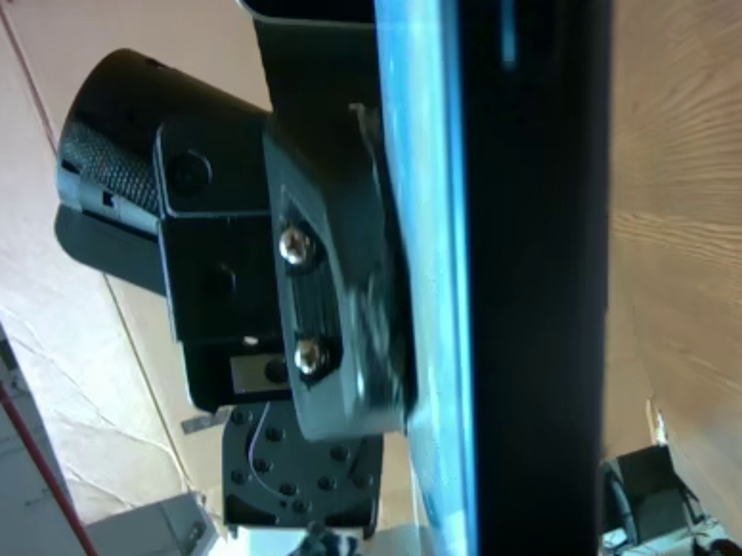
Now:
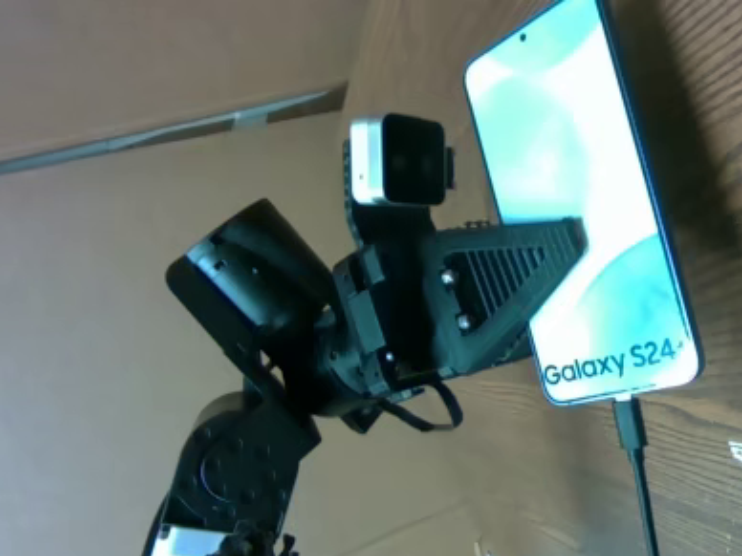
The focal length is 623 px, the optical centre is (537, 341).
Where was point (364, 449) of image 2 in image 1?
hidden
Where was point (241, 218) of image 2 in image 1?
moved
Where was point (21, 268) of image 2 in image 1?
[217, 62]
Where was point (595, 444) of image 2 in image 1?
out of view
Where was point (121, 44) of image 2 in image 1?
out of view
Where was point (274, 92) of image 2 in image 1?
out of view
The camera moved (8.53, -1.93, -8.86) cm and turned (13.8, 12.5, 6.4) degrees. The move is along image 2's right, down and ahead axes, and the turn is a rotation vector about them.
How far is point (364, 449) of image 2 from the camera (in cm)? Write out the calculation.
Same point in image 1: hidden, so can't triangulate
Depth by eye ≈ 102.0 cm
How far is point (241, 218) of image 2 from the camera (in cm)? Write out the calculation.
Same point in image 1: it moved, so can't triangulate
Depth by eye ≈ 31.3 cm
